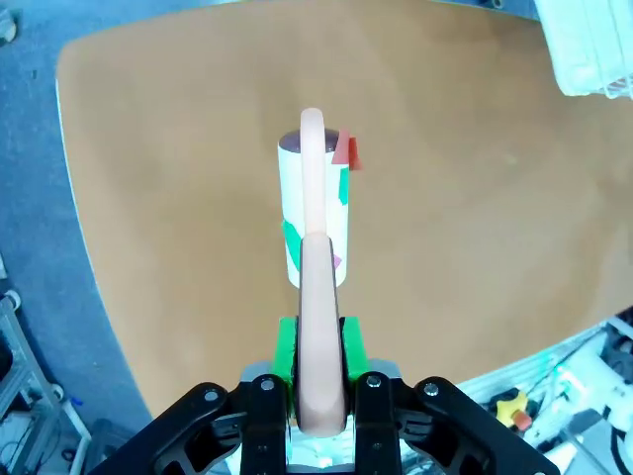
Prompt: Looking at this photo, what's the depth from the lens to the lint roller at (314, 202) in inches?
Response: 6.6 inches

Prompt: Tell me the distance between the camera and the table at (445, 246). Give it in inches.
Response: 18.5 inches

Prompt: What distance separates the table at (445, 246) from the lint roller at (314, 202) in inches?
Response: 13.9 inches

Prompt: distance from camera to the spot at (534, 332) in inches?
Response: 22.2 inches

